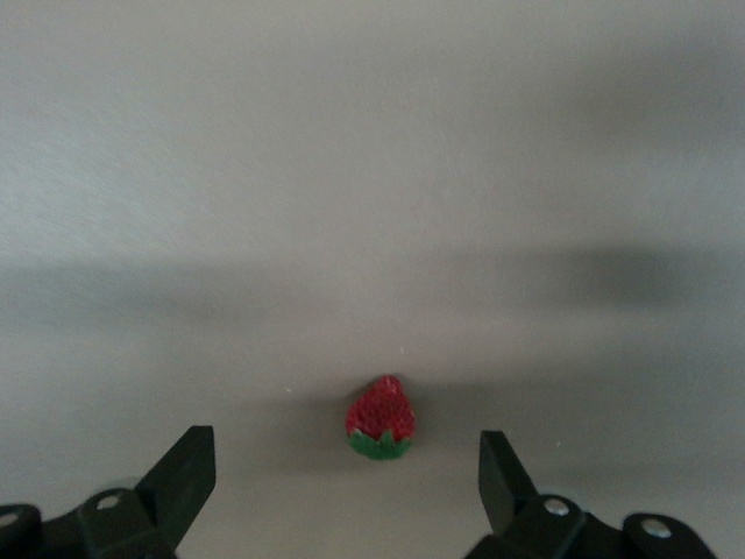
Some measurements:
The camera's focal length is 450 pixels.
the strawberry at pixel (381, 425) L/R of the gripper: Right.
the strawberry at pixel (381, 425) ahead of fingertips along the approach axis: 3.6 cm.
